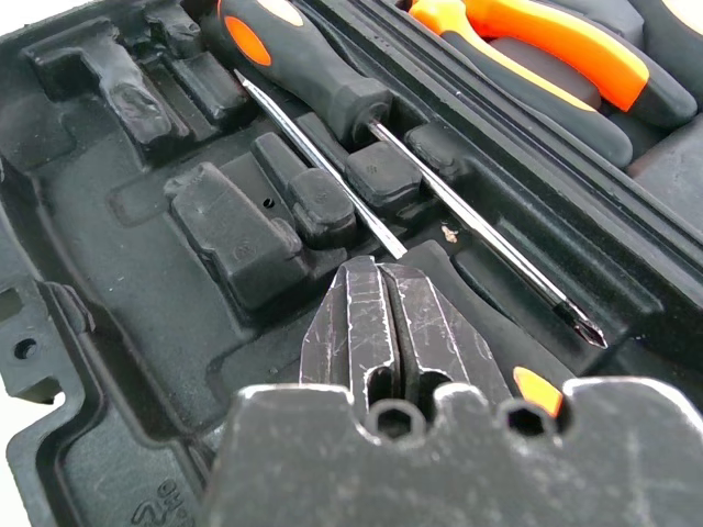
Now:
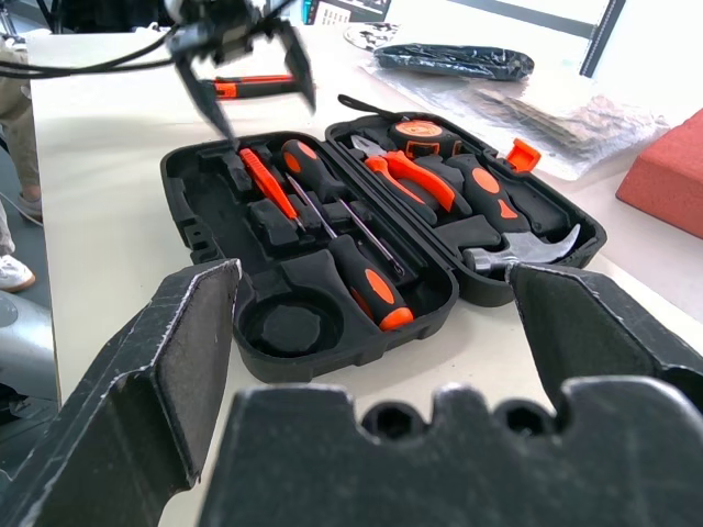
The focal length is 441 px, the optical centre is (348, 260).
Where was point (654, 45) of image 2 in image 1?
out of view
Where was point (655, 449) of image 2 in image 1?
on the gripper
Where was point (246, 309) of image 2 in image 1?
out of view
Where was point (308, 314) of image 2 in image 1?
out of view
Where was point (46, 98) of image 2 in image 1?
out of view
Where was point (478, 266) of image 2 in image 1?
out of view
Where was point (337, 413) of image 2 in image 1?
on the gripper
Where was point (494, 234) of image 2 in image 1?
out of view
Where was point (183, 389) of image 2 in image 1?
on the gripper
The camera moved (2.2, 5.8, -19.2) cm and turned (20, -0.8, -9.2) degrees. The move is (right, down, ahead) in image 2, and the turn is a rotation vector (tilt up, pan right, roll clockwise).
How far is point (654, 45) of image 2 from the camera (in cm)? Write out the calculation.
Match in image 1: out of view, so can't triangulate
Estimated depth ~ 81.4 cm
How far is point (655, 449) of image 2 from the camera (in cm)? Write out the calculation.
Match in image 1: it moves with the camera, so can't triangulate
Estimated depth ~ 4.5 cm
